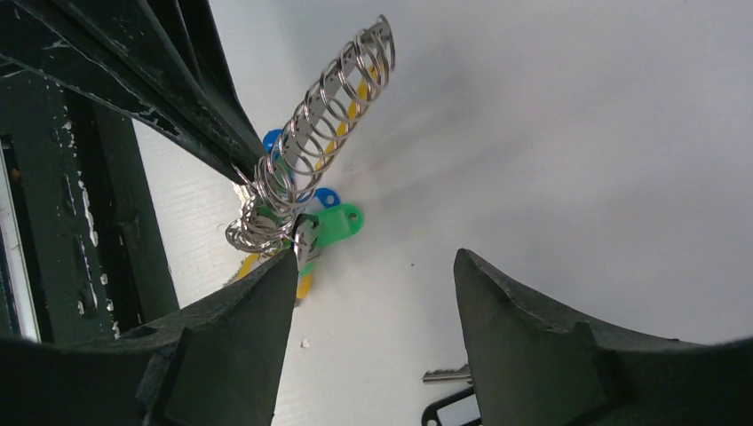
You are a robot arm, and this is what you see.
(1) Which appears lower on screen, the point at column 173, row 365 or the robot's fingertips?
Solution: The point at column 173, row 365.
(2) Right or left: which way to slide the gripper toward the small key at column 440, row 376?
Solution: Right.
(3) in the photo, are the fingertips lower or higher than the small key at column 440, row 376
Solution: Higher.
